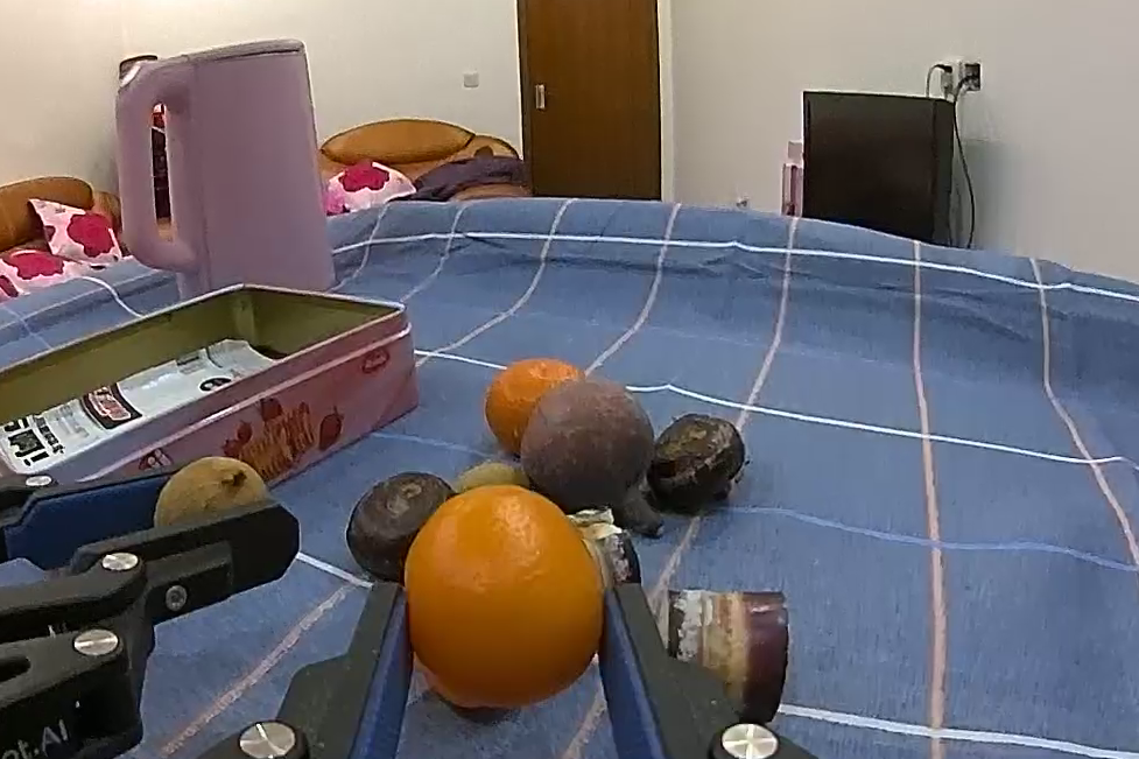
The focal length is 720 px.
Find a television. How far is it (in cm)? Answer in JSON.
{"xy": [877, 155], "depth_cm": 160.3}
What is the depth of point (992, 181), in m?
1.316
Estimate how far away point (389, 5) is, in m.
3.873
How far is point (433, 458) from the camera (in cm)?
29.9
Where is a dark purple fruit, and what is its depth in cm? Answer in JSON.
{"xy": [385, 524], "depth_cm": 22.2}
